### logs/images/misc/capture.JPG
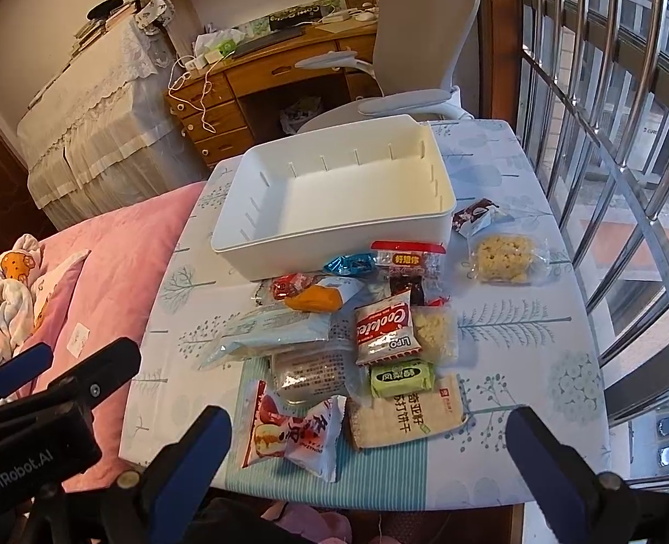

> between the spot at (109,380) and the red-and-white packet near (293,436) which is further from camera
Probably the red-and-white packet near (293,436).
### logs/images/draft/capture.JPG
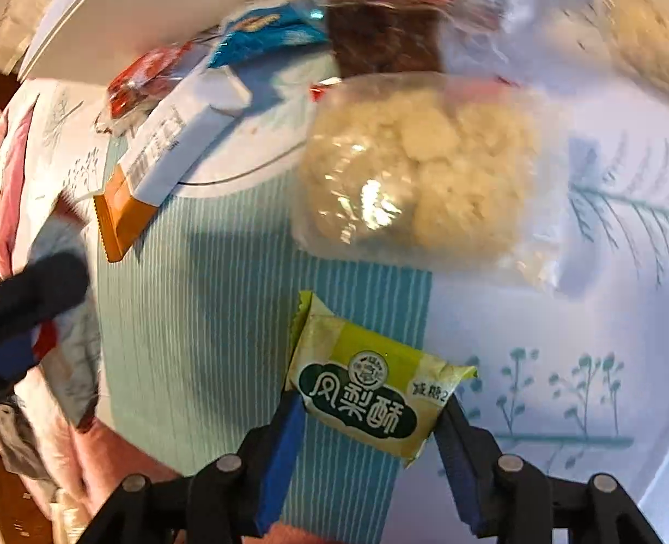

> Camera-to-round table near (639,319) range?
Approximately 9.2 centimeters.
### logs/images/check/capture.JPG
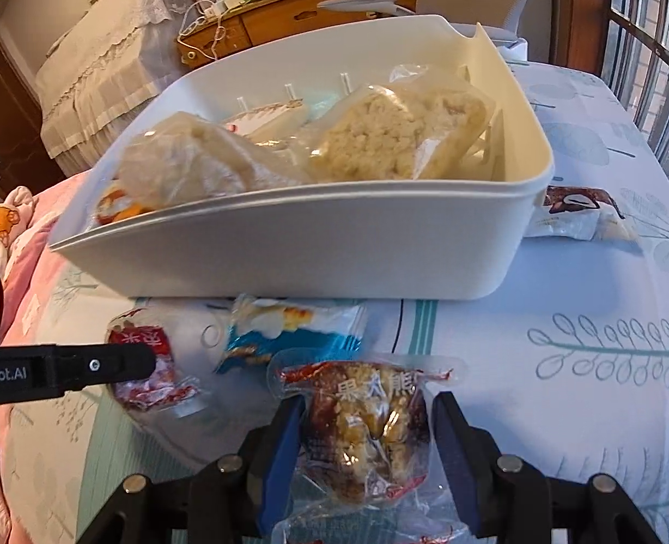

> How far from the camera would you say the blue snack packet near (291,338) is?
Maybe 16.1 centimeters.
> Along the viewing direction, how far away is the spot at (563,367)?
The depth is 13.0 centimeters.
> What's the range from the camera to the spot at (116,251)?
Looks like 17.3 centimeters.
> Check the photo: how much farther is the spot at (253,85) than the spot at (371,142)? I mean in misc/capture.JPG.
69.1 centimeters more distance.
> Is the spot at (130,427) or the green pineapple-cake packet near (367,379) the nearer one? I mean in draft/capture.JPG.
I'd say the green pineapple-cake packet near (367,379).
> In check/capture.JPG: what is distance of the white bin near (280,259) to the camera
15.3 centimeters.
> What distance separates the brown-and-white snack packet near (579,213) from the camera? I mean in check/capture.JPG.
About 15.2 centimeters.
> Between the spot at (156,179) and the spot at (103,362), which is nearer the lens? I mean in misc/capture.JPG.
The spot at (103,362) is the nearer one.
